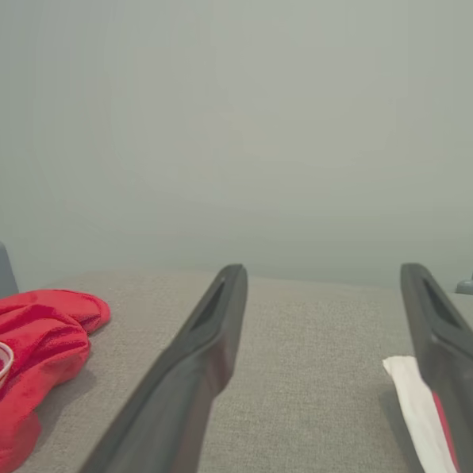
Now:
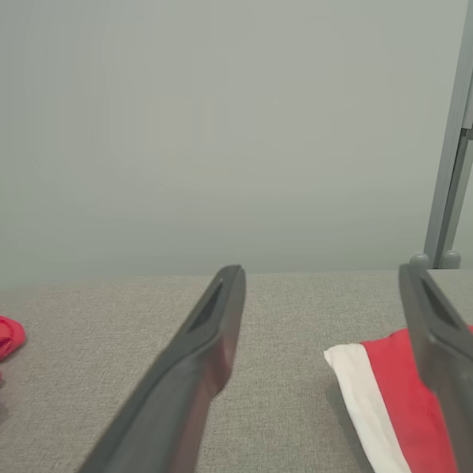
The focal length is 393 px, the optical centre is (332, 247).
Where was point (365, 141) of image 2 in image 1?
[424, 165]
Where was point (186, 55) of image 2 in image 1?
[266, 73]
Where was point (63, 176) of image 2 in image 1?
[142, 174]
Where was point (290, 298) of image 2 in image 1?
[345, 307]
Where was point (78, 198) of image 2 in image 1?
[153, 195]
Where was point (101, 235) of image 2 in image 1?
[169, 231]
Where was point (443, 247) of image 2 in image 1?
out of view
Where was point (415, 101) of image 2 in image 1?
out of view
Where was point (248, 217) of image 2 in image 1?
[304, 227]
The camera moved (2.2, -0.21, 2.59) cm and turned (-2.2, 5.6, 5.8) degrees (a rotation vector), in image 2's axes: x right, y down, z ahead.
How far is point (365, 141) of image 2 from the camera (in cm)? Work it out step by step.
Match in image 1: (424, 165)
Lens distortion: small
Corrected for the turn = (424, 165) rotated by (2.2, -5.6, -5.8) degrees = (376, 144)
Parallax in x = 376 - 365 = 11 px
Pixels from centre = 376 - 332 = 44 px
Depth = (focal length * move right - pixels from centre * move ahead) / parallax = (393 * 2.2 - 44 * 2.59) / 11 = (864.6 - 113.96) / 11 = 750.64 / 11 = 68.2 cm
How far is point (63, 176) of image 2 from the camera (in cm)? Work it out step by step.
Match in image 1: (142, 174)
Lens distortion: too large to triangulate
Depth by eye: about 63.2 cm
